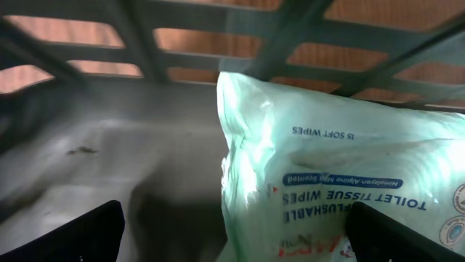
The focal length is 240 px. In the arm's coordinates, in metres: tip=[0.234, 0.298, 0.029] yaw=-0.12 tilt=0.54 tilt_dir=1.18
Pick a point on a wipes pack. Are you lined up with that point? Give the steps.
Wipes pack: pixel (328, 151)
Going straight down, the gripper lands at: (231, 215)
Error right in the picture ~ 0.033 m
Error up in the picture ~ 0.026 m
Picture right, in the arm's axes = (cos(yaw), sin(yaw)) = (cos(-0.12), sin(-0.12)) = (0.993, -0.120)
Picture up, in the arm's axes = (-sin(yaw), cos(yaw)) = (0.120, 0.993)
Move = error right * picture right + error up * picture up = 0.033 * (0.993, -0.120) + 0.026 * (0.120, 0.993) = (0.036, 0.022) m
Goal = tip + move = (0.234, 0.298) + (0.036, 0.022) = (0.270, 0.320) m
Distance to move = sqrt(0.036**2 + 0.022**2) = 0.042 m
Lined up (within 0.02 m)? 0.042 >= 0.02, so no
